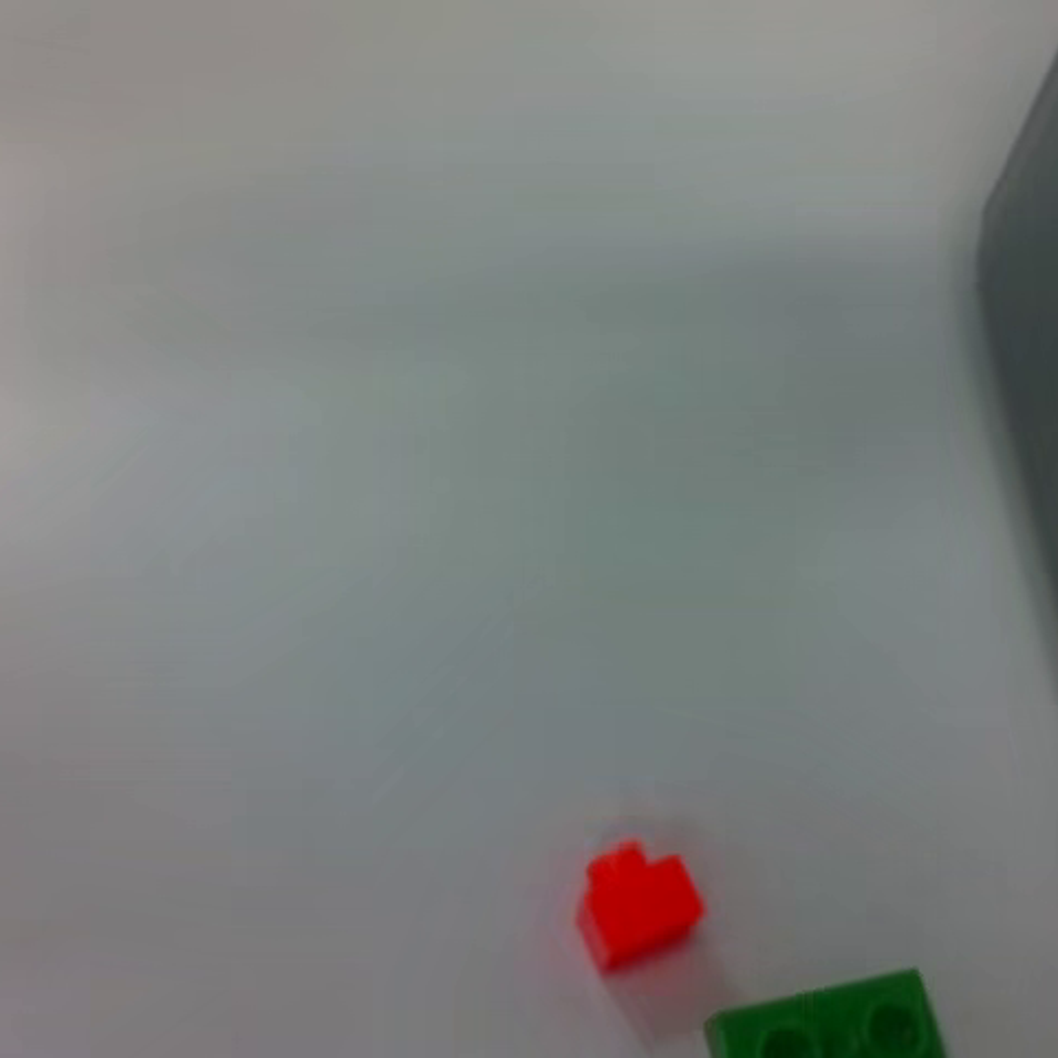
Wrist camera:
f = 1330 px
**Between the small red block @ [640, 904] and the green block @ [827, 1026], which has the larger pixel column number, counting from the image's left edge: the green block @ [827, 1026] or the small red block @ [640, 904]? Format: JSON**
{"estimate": "the green block"}

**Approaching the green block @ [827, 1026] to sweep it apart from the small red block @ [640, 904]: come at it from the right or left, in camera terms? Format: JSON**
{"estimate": "left"}

